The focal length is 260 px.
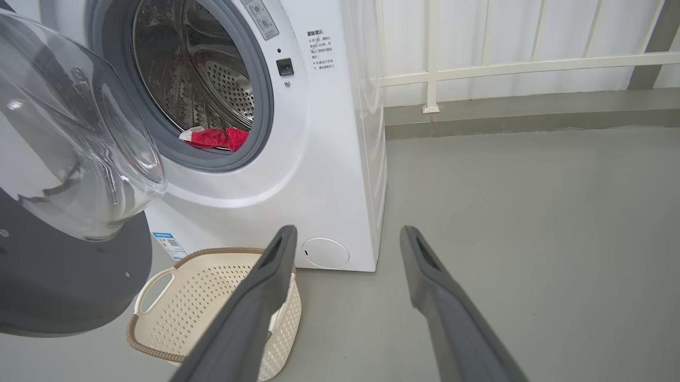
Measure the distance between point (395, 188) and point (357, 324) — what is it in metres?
0.52

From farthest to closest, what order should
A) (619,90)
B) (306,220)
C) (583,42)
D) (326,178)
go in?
1. (619,90)
2. (583,42)
3. (306,220)
4. (326,178)

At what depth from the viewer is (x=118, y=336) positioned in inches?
25.14

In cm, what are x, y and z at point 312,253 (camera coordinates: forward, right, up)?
(62.1, -6.3, -10.1)

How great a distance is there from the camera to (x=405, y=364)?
18.91 inches

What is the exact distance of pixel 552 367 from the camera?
431mm

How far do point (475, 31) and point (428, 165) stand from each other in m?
0.62

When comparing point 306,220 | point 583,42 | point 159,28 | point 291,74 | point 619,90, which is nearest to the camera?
point 291,74

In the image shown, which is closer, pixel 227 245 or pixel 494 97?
pixel 227 245

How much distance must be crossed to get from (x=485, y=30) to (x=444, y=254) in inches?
39.50

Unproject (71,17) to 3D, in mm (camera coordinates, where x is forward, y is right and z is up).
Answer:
(398, -438, 319)

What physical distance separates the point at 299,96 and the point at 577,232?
0.75 m

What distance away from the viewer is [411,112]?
1.27 m

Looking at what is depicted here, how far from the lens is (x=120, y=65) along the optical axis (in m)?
0.47

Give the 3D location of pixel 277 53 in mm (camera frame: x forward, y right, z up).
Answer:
(381, -91, 231)

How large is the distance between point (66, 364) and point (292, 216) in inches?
26.35

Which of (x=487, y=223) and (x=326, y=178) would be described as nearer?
(x=326, y=178)

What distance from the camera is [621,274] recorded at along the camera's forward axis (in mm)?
533

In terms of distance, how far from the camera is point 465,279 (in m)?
0.60

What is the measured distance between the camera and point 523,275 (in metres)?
0.58

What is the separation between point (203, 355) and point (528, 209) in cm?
89.0

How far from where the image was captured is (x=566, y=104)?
1.08m
